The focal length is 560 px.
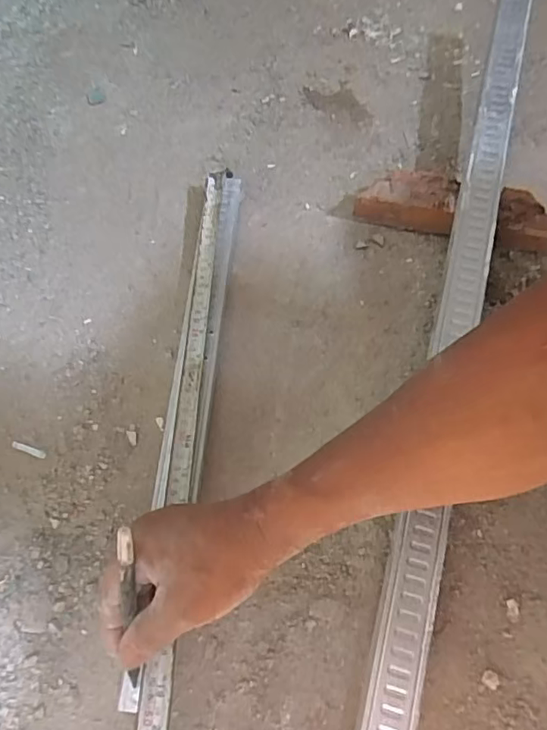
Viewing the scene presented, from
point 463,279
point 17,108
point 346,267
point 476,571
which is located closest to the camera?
point 476,571

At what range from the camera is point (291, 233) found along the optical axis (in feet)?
1.961

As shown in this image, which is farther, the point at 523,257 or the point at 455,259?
the point at 523,257

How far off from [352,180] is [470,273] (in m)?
0.196

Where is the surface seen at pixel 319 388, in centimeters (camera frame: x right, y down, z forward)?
(4.1, 2.1, 51.1)

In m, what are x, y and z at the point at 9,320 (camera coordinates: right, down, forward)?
(-0.260, -0.044, 0.541)

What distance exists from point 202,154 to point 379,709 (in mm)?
580

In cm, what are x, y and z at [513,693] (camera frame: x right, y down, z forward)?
(17.0, 23.3, 40.4)

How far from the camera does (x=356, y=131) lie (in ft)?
2.200

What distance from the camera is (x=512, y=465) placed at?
294 millimetres

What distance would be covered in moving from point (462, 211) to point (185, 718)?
48.5 centimetres

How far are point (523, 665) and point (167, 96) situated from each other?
70.6 centimetres

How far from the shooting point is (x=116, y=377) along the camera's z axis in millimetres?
511

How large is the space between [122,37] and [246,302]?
48.3 cm

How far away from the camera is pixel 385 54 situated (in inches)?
29.43

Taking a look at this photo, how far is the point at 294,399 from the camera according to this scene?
50.5 cm

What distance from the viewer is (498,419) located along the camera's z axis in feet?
0.919

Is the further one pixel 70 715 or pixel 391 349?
pixel 391 349

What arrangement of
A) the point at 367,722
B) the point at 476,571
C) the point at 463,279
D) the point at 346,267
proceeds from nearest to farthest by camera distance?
the point at 367,722
the point at 476,571
the point at 463,279
the point at 346,267

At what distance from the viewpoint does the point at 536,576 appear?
44.0 centimetres

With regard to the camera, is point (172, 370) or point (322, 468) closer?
point (322, 468)

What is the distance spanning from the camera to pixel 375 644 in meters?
0.386

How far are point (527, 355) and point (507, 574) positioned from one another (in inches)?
9.60
